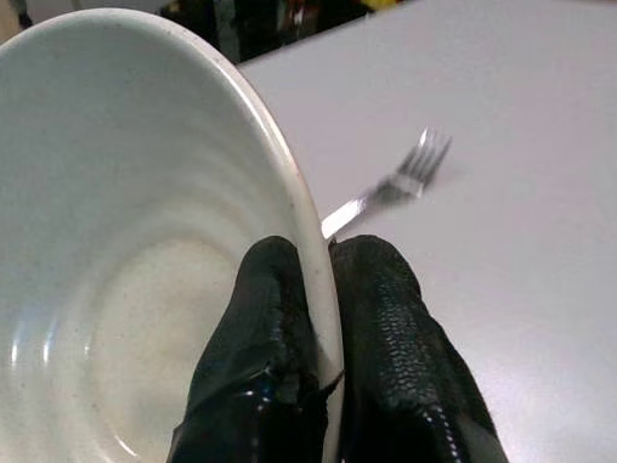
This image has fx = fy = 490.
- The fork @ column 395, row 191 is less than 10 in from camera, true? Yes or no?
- no
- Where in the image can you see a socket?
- I can't tell, because I don't see any socket.
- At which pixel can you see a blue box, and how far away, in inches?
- There isn't a blue box in this view.
